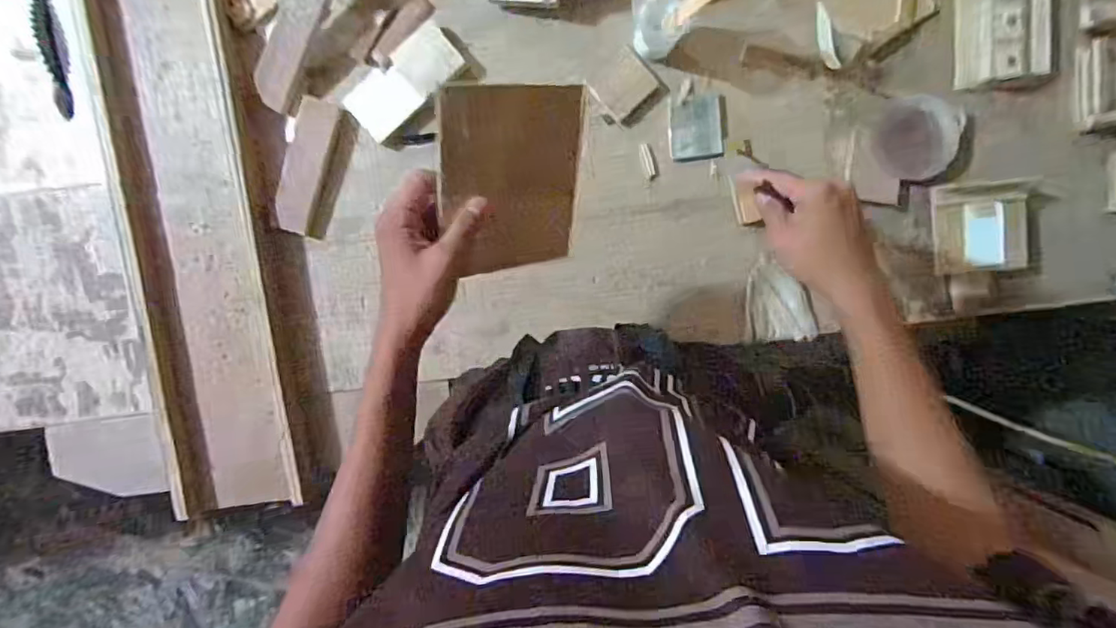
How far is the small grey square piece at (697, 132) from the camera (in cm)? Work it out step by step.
Edge pixels: (697, 94), (697, 161)
True size ≈ 7.8 cm
Size in the image = 161 - 94 = 67 px
Focal length ≈ 560 px
Depth = focal length · true size / size in the image = 560 · 7.8 / 67 = 65.2 cm
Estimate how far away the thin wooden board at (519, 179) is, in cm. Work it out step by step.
Edge pixels: (507, 84), (507, 269)
True size ≈ 15.5 cm
Size in the image = 269 - 84 = 185 px
Depth = focal length · true size / size in the image = 560 · 15.5 / 185 = 46.9 cm
